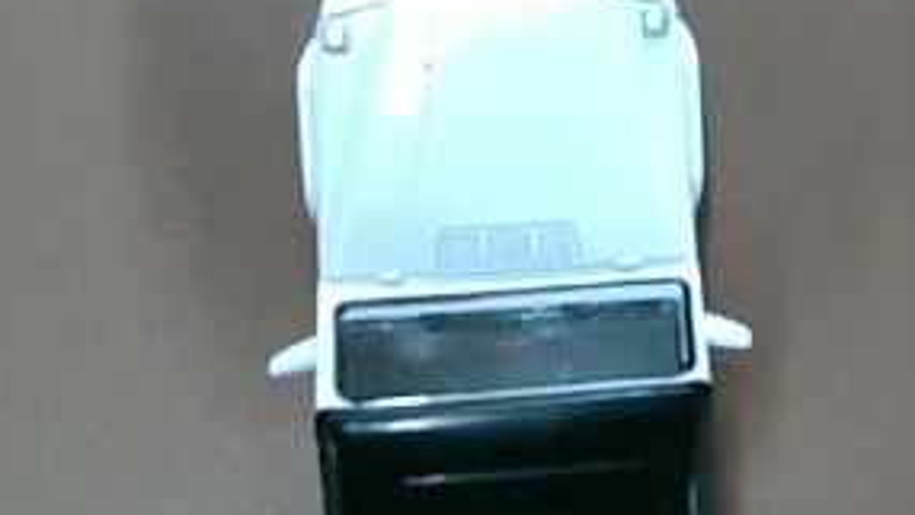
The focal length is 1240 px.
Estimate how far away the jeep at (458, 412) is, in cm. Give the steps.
Physical size ~ 4.3 cm
Opposite edges: (318, 414), (709, 409)
Size in the image = sqrt((709 - 318)**2 + (414 - 409)**2) = 391 px
Distance = focal length * physical size / size in the image = 1240 * 4.3 / 391 = 13.6 cm
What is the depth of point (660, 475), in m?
0.136
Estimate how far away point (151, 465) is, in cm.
18.0
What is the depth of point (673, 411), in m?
0.137
